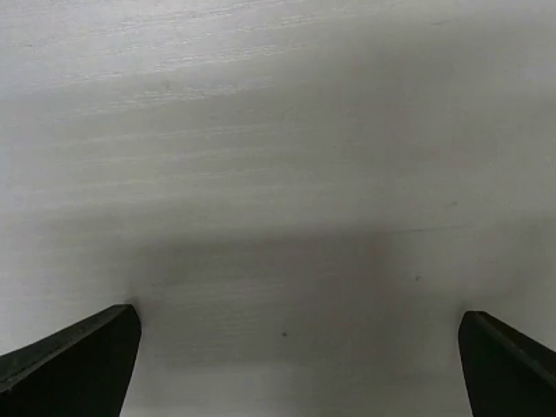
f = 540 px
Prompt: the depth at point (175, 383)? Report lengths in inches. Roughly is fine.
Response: About 6 in.

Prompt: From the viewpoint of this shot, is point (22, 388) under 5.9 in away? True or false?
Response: True.

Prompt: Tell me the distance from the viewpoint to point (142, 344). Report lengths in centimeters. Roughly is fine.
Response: About 16 cm.

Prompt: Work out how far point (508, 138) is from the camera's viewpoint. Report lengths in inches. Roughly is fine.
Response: About 5 in.

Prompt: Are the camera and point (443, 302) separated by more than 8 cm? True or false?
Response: True.

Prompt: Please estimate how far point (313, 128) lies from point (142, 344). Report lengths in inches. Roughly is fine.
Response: About 3 in.

